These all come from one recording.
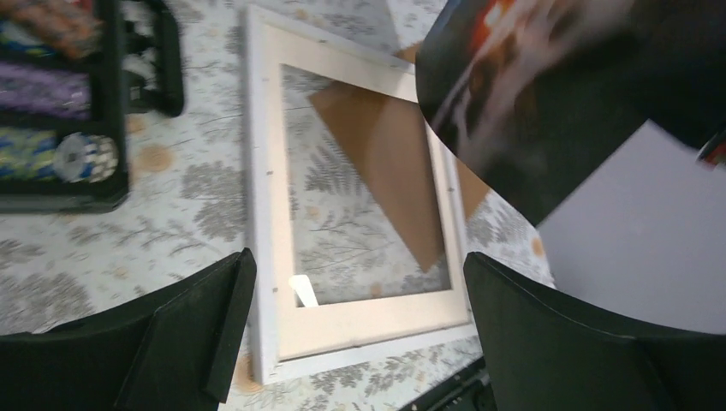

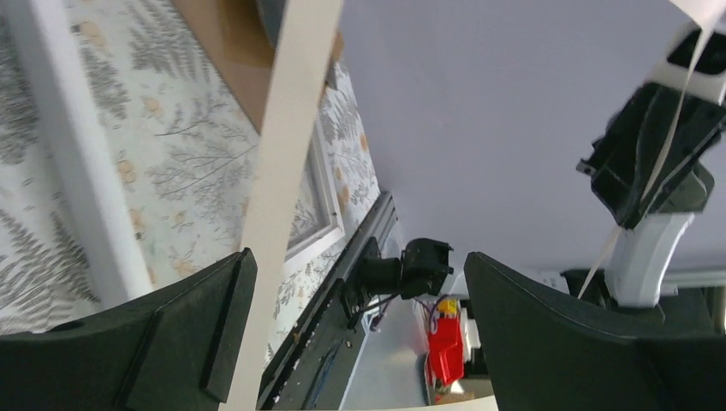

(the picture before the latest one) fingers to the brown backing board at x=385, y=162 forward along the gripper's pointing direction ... 32.9 cm
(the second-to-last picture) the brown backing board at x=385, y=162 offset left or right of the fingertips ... right by 3.3 cm
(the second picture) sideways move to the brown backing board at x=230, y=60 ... left by 14.2 cm
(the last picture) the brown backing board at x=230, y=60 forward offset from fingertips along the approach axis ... 29.2 cm
